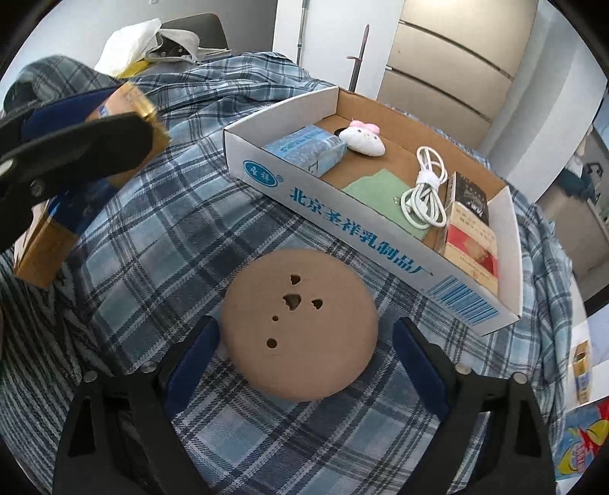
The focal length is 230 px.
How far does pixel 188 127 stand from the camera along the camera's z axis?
0.195 meters

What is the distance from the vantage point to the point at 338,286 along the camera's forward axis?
12.0 centimetres

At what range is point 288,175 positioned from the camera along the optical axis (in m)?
0.136

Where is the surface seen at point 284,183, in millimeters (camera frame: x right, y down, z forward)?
(-12, -45, 143)

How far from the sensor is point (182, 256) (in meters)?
0.133

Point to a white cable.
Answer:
(424, 190)

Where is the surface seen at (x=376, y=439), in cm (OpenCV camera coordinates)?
(3.9, 10.0, 9.3)

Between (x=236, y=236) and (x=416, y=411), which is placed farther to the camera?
(x=236, y=236)

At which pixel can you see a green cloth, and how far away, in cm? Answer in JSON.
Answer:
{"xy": [380, 194], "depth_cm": 17.6}

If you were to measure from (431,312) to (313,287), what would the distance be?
86mm

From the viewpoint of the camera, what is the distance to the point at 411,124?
8.57 inches

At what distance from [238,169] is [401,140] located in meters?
0.196

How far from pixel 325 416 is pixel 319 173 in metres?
0.168

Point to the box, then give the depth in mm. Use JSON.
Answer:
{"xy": [342, 213], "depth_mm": 133}

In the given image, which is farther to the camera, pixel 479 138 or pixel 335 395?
pixel 479 138

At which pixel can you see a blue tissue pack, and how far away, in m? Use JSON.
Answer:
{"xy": [304, 150], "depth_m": 0.160}

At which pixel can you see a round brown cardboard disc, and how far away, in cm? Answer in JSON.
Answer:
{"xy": [300, 324], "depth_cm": 10.9}

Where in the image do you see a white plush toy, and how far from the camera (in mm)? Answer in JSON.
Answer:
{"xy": [362, 138], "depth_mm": 195}

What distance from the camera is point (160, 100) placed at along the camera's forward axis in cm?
21.4

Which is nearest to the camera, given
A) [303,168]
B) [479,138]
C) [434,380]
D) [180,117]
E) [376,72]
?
[434,380]

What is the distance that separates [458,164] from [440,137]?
0.037m

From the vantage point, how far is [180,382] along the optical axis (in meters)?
0.067

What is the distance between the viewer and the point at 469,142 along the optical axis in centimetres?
76.1
